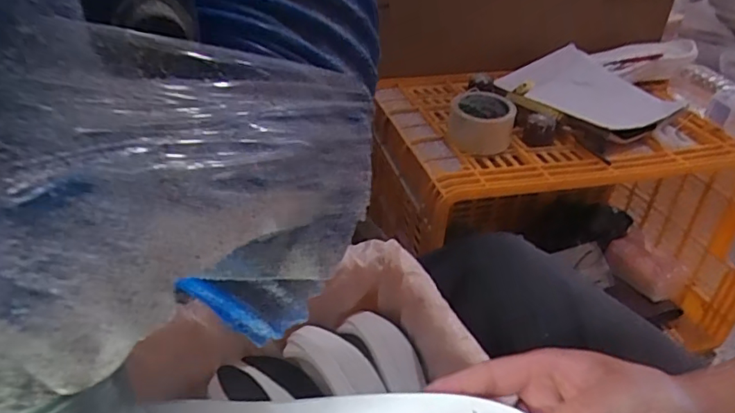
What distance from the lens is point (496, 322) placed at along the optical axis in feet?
1.682

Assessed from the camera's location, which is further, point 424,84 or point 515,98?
point 424,84

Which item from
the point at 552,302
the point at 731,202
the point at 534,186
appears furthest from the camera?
the point at 731,202

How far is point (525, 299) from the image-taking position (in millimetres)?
516

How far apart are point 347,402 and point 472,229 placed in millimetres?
1034

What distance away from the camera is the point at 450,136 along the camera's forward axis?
0.798 m

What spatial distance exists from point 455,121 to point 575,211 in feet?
1.830

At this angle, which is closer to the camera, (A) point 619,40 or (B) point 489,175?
(B) point 489,175

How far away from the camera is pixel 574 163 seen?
0.750 metres

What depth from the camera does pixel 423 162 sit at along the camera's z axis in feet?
2.508

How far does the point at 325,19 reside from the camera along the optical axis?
187mm

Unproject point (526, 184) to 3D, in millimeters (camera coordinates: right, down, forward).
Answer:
(216, -30, 712)

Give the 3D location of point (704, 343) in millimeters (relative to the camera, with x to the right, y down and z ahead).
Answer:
(685, 279, 1067)

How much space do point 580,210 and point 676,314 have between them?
11.33 inches

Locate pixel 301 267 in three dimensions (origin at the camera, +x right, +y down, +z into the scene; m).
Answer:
(-0.023, 0.021, 0.179)

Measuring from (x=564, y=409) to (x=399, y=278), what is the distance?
26.1 centimetres

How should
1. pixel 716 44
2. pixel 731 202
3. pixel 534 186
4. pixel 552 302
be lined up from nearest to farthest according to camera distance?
pixel 552 302, pixel 534 186, pixel 731 202, pixel 716 44

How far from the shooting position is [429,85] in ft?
3.413

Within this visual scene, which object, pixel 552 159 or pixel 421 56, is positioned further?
pixel 421 56

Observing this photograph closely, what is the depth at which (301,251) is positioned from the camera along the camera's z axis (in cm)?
18.0

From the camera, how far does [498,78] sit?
970 millimetres

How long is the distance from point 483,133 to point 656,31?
0.591m

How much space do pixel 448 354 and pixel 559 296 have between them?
126mm
